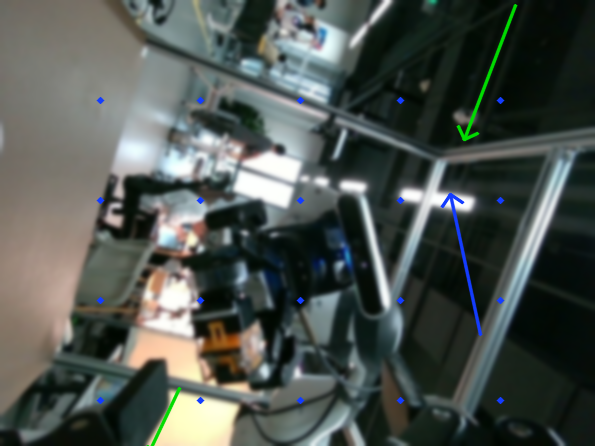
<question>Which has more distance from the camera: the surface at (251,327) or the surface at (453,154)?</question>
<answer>the surface at (453,154)</answer>
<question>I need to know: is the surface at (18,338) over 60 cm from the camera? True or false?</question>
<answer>true</answer>
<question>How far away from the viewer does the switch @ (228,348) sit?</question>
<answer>~22.8 cm</answer>
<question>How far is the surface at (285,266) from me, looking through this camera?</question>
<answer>~31.8 cm</answer>
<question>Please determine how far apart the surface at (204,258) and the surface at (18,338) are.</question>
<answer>~98.6 cm</answer>
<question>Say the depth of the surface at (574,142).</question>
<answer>~78.6 cm</answer>
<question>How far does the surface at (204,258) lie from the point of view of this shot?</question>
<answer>~24.2 cm</answer>
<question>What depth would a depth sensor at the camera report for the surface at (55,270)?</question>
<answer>~102.2 cm</answer>
